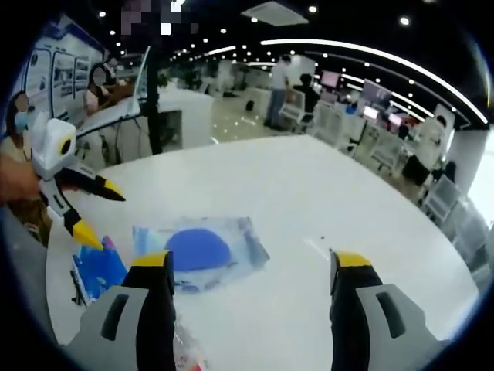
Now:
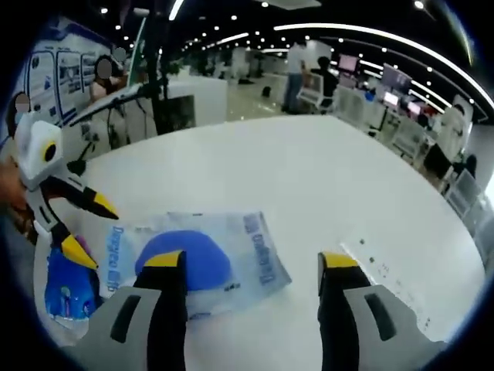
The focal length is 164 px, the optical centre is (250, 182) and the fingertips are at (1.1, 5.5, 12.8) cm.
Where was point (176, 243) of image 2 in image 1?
[189, 238]
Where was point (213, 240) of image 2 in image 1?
[217, 234]
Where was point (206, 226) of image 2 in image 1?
[210, 225]
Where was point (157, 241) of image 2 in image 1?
[177, 237]
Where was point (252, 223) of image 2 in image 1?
[242, 224]
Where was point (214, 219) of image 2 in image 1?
[216, 221]
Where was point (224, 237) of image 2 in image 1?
[224, 233]
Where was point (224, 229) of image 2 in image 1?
[223, 227]
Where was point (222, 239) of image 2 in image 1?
[223, 234]
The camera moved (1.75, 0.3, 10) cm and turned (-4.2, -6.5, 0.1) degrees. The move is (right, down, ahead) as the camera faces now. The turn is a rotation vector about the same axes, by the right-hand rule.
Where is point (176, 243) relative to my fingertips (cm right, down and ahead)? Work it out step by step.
Same point in image 1: (189, 238)
Lens distortion: too large to triangulate
Depth by eye ≈ 16.7 cm
Right of the camera ≈ -8.5 cm
Down from the camera ≈ 7.1 cm
From the fingertips = (right, down, depth) − fingertips = (-8.5, 7.1, 16.7) − (1.1, 5.5, 12.8) = (-9.6, 1.6, 3.9) cm
Would the fingertips close on that exact spot? no
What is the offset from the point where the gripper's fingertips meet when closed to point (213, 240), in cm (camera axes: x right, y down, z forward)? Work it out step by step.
Same point in image 1: (217, 234)
Lens distortion: small
Corrected for the turn = (217, 234) rotated by (4.2, 6.5, -0.1) degrees = (237, 220)
Disparity in x = 237 − 213 = 24 px
Pixels from centre = 237 − 250 = -13 px
Depth = (focal length × move right − pixels from centre × move ahead) ÷ disparity = (164 × 1.75 − (-13) × 10) ÷ 24 = (287 − (-130)) ÷ 24 = 417 ÷ 24 = 17.4 cm
Right of the camera ≈ -4.1 cm
Down from the camera ≈ 6.6 cm
From the fingertips = (right, down, depth) − fingertips = (-4.1, 6.6, 17.4) − (1.1, 5.5, 12.8) = (-5.2, 1.1, 4.6) cm
Would the fingertips close on that exact spot? no
